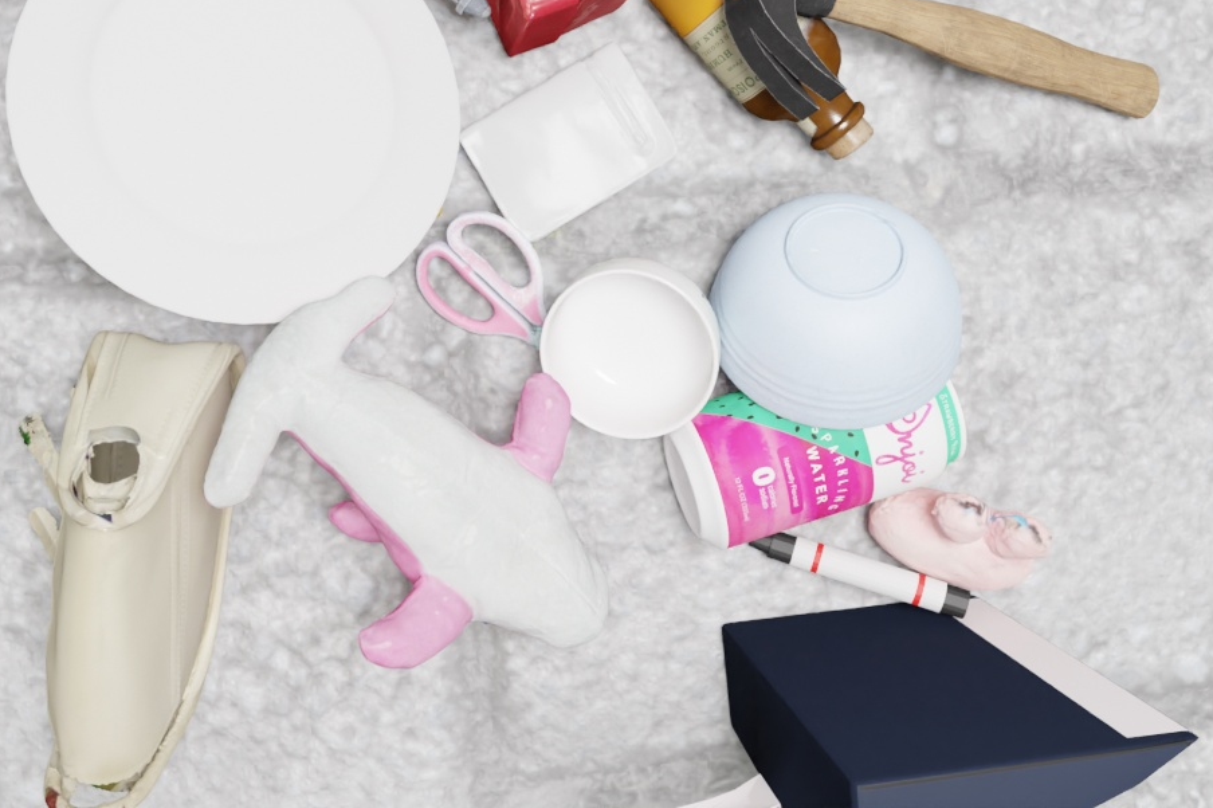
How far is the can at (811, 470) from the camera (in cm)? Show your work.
Edge pixels: (671, 487), (958, 395)
Physical size parallel to the image plane ~ 18.3 cm
Size in the image = sqrt((958 - 671)**2 + (487 - 395)**2) = 301 px
Focal length ~ 1230 px
Distance from the camera = focal length * physical size / size in the image = 1230 * 18.3 / 301 = 74.8 cm
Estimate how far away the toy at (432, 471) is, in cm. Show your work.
Edge pixels: (207, 469), (557, 466)
Physical size parallel to the image plane ~ 20.0 cm
Size in the image = sqrt((557 - 207)**2 + (469 - 466)**2) = 350 px
Distance from the camera = focal length * physical size / size in the image = 1230 * 20.0 / 350 = 70.3 cm
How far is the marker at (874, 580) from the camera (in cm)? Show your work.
Edge pixels: (756, 540), (968, 607)
Physical size parallel to the image plane ~ 14.0 cm
Size in the image = sqrt((968 - 756)**2 + (607 - 540)**2) = 222 px
Distance from the camera = focal length * physical size / size in the image = 1230 * 14.0 / 222 = 77.6 cm
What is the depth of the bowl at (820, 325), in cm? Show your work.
Edge pixels: (708, 298), (960, 298)
Physical size parallel to the image plane ~ 14.6 cm
Size in the image = 960 - 708 = 252 px
Distance from the camera = focal length * physical size / size in the image = 1230 * 14.6 / 252 = 71.3 cm
